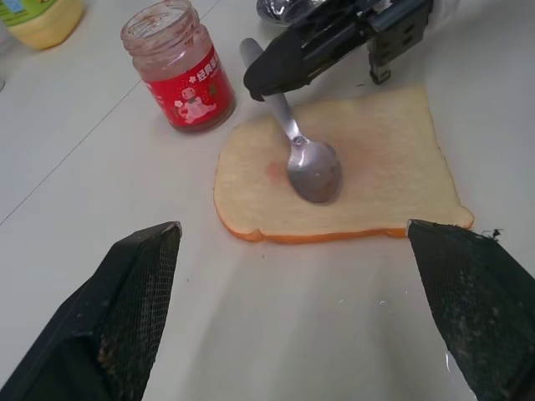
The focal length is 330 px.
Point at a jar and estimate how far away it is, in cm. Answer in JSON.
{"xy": [165, 39], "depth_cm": 20.7}
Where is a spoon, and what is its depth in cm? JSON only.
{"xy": [314, 170], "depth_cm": 17.9}
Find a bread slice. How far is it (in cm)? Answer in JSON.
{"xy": [398, 181], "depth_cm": 17.4}
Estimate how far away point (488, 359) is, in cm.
6.7
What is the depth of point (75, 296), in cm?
6.5
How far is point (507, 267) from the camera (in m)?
0.067
